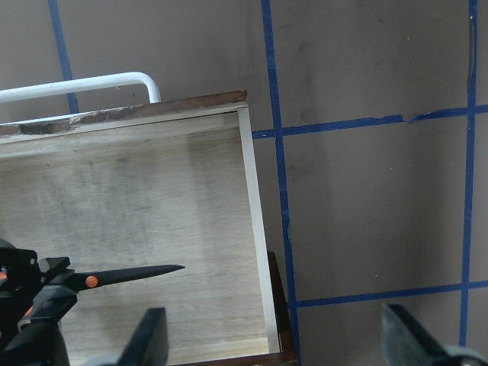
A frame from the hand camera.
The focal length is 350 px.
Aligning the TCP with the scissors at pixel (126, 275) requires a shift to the left.
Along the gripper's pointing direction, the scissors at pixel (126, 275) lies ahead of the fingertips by 14.1cm.
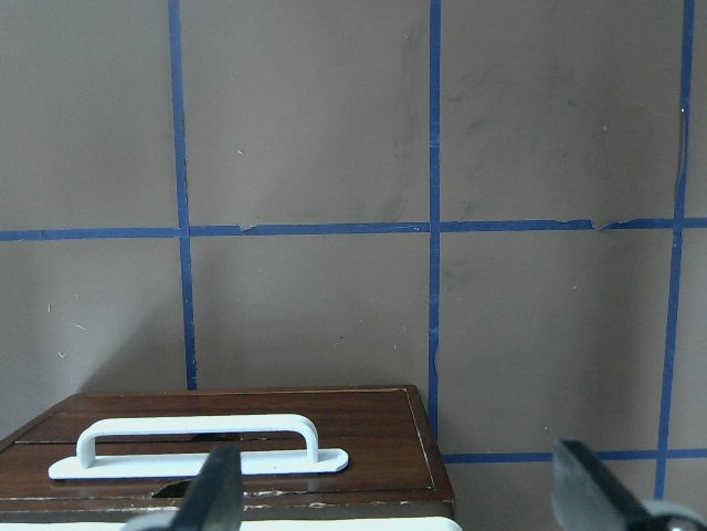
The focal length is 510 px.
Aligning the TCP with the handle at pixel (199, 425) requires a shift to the left.
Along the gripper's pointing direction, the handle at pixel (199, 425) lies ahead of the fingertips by 19.1cm.
